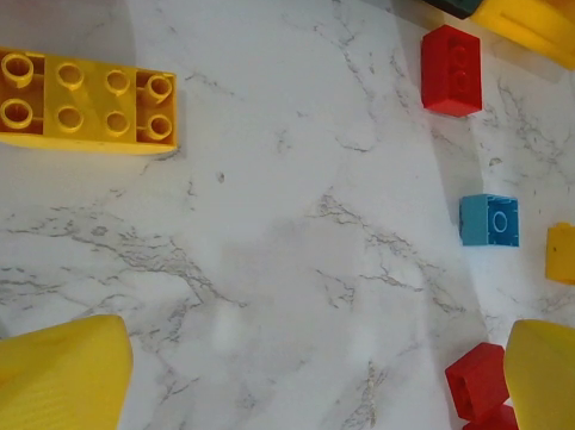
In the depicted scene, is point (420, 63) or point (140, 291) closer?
point (140, 291)

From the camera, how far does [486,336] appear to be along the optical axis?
29.8cm

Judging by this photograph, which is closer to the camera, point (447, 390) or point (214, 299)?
point (214, 299)

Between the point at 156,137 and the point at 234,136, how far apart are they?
0.05 metres

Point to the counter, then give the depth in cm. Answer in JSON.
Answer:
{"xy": [292, 259], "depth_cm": 23.4}

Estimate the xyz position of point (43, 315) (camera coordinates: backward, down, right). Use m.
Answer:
(-0.181, 0.037, -0.091)

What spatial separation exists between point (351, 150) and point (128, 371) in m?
0.18

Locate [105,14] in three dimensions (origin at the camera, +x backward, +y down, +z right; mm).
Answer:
(-199, -85, -77)

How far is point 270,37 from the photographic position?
237mm

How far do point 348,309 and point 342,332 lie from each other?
0.01m

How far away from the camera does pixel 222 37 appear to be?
22.4 centimetres

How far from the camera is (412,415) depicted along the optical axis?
26.3cm

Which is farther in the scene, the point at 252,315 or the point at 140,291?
the point at 252,315

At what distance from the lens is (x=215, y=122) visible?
0.22 metres

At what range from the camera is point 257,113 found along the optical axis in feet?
0.76

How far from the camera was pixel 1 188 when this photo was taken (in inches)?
6.97

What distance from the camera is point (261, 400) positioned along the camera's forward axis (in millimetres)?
220

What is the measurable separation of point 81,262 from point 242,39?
127mm
